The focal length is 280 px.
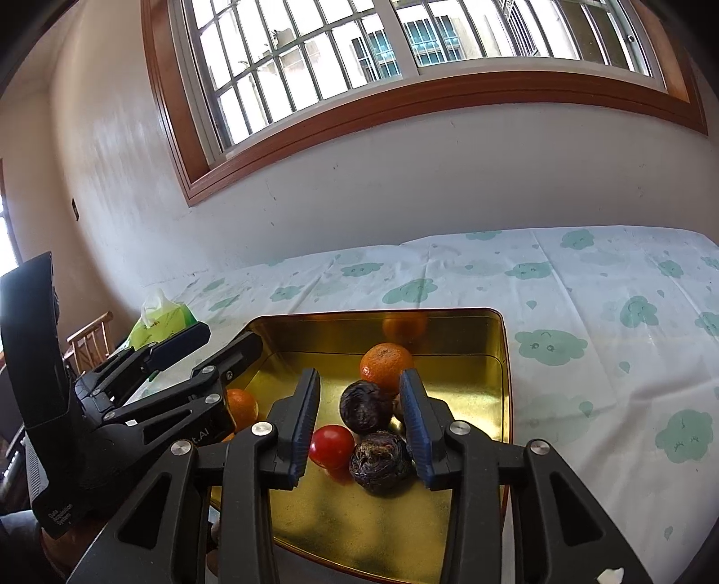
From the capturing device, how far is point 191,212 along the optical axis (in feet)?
2.591

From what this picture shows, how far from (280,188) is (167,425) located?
653 millimetres

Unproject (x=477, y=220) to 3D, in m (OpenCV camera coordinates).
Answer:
(0.242, -0.173, 0.509)

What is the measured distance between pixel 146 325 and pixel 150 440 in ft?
1.172

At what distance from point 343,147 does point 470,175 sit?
268mm

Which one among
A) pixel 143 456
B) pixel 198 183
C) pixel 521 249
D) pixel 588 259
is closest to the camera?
pixel 143 456

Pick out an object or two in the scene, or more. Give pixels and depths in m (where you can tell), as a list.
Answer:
- tray [323,335]: 0.256 m
- red tomato [331,446]: 0.154 m
- dark wrinkled fruit [363,407]: 0.173 m
- wooden chair [90,342]

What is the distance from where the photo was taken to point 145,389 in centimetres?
30.2

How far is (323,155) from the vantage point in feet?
1.794

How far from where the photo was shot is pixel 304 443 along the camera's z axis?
80 millimetres

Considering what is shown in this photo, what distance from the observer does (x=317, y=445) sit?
156 millimetres

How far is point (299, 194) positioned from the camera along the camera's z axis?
2.050 ft

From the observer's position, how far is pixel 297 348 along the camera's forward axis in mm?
281

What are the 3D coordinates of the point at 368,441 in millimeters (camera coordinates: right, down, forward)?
(6, 80, 149)

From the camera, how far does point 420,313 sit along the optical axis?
0.670 feet

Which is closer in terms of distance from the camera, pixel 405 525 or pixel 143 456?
pixel 143 456

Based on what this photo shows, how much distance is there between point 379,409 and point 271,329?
0.154 m

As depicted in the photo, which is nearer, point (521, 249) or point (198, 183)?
point (521, 249)
